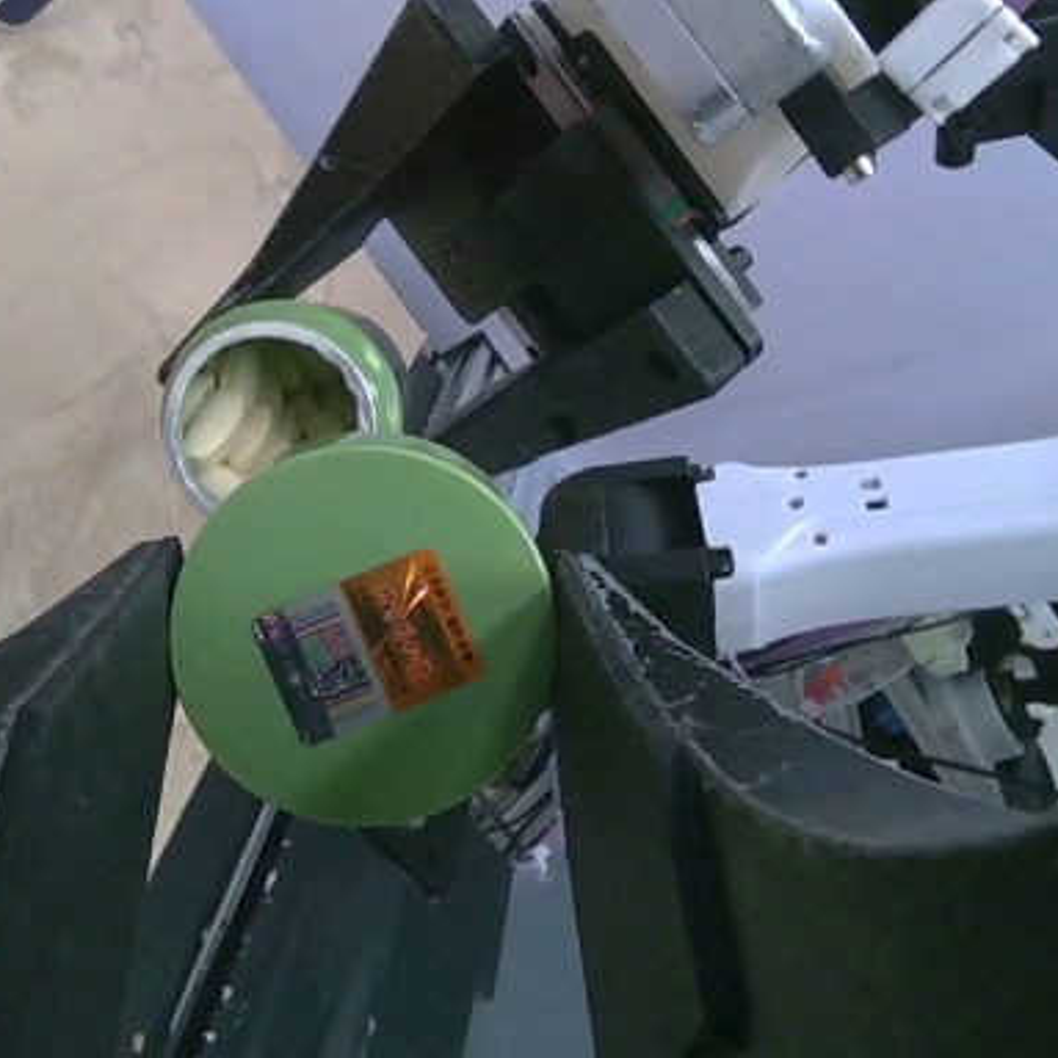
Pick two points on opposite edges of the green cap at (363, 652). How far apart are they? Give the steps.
Actual size ≈ 5.0 cm
Endpoints: (363, 437), (363, 827)
Apparent size = 827 − 437 = 390 px
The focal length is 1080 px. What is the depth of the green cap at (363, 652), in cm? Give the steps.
Distance = focal length × actual size / apparent size = 1080 × 5.0 / 390 = 13.8 cm
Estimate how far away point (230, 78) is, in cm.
62.2
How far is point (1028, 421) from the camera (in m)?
0.681
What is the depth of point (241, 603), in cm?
13.6
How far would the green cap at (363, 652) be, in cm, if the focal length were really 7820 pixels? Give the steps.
Distance = focal length × actual size / apparent size = 7820 × 5.0 / 390 = 100.3 cm
